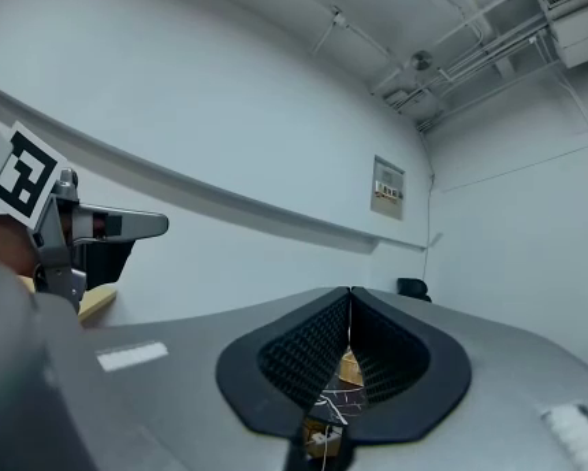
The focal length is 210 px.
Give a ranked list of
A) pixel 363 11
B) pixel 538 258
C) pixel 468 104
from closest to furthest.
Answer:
1. pixel 538 258
2. pixel 363 11
3. pixel 468 104

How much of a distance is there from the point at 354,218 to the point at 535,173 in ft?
5.22

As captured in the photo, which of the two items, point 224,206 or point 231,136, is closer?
point 231,136

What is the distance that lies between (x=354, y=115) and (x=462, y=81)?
3.929 ft

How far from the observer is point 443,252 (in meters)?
1.70

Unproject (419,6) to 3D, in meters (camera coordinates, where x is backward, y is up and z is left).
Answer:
(-0.813, 1.855, -0.900)

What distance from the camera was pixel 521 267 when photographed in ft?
3.27

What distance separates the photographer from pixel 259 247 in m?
1.39

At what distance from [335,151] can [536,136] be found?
1808 mm

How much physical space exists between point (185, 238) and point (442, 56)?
260.3cm

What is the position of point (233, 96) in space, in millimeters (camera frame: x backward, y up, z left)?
(-1194, 877, 451)

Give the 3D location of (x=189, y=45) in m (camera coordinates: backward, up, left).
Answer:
(-1.061, 1.224, 0.834)

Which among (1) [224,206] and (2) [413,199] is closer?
(1) [224,206]

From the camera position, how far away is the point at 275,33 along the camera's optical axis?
130.3 cm

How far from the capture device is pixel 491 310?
3.918ft

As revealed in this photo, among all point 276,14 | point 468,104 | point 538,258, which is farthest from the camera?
point 468,104

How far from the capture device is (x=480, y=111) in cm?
129.8

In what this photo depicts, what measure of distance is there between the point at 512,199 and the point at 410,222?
950mm

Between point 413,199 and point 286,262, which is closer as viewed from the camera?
point 286,262

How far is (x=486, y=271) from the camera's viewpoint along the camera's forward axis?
1277mm

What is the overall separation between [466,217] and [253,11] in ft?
9.09

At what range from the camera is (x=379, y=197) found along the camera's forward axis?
1.66 meters

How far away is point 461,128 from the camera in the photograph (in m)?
1.53
